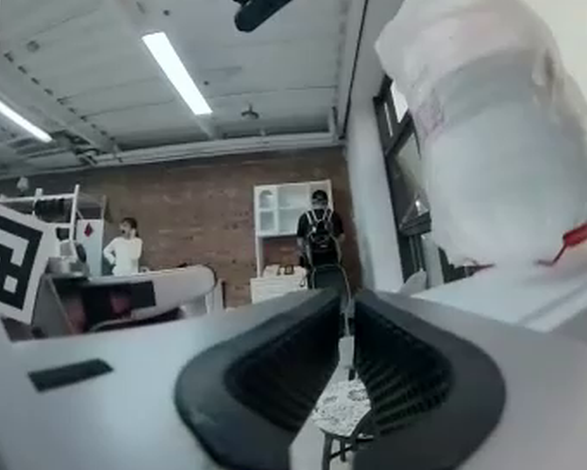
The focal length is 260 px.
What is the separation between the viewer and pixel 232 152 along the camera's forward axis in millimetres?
3641

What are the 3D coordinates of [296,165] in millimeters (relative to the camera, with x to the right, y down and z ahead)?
(18, -976, 3621)

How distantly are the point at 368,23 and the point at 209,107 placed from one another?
1.800 m

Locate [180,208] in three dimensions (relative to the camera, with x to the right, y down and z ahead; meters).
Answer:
(-1.636, -0.334, 3.770)

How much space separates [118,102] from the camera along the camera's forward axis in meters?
2.846

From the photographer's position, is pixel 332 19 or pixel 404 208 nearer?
pixel 332 19

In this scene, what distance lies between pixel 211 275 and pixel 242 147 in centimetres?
351.8

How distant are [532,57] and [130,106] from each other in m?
3.923

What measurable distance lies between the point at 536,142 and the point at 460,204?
0.393 ft

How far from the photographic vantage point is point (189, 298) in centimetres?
22.8

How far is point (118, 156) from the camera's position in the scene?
3609 millimetres

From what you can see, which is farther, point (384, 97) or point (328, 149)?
point (328, 149)

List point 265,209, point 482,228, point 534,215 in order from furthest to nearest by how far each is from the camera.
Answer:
1. point 265,209
2. point 482,228
3. point 534,215

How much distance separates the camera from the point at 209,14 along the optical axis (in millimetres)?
1674

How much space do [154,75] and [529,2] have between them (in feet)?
10.551

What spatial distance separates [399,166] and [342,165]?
1333 mm

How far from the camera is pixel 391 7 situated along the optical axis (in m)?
1.308

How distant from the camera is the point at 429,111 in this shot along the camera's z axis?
1.001 feet

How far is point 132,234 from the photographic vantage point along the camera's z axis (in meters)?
3.058

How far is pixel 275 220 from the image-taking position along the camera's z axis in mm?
3352

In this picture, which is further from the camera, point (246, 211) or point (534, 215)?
point (246, 211)

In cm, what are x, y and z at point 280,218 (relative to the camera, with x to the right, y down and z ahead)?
(-16.7, -20.2, 335.7)

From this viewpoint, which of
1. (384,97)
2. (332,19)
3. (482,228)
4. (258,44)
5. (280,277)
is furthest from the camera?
(280,277)
